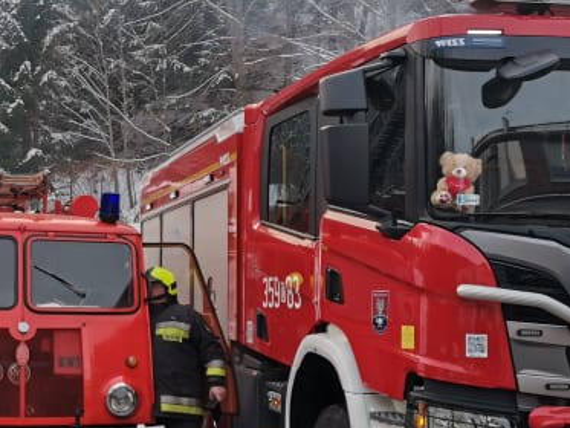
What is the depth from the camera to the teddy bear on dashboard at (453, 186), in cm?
484.4
